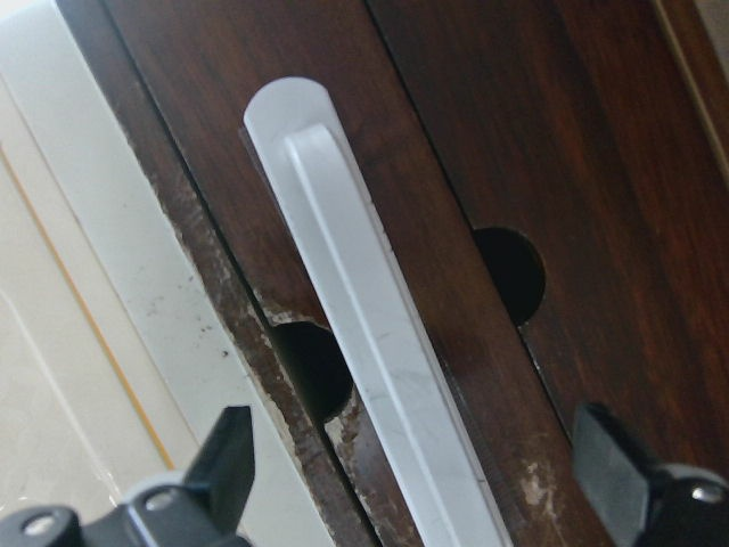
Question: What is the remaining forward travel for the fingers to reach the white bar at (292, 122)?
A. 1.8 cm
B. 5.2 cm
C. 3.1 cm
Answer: C.

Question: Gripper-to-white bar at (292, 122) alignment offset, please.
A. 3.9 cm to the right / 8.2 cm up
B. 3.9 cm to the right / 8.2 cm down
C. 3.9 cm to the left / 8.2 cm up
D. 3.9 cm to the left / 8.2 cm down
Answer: C.

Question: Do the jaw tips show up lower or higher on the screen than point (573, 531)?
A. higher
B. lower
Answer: A.

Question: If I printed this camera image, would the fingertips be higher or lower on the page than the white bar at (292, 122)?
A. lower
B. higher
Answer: A.

